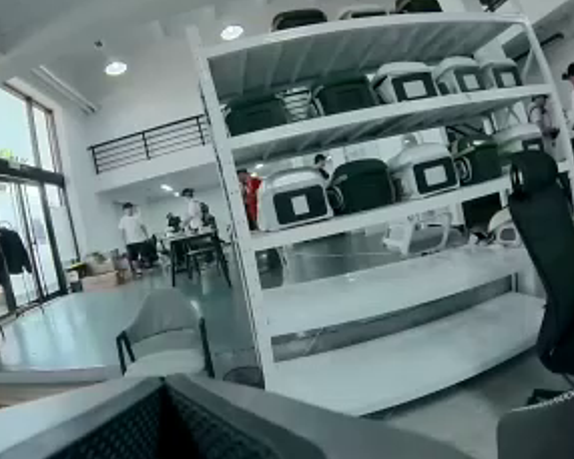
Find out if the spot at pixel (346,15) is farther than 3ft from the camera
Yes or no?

Yes.

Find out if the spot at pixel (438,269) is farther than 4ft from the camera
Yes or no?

Yes.

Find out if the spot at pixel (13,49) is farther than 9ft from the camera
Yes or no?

No.

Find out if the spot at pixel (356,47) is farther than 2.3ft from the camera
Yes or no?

Yes.

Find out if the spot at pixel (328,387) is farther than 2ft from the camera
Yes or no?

Yes.

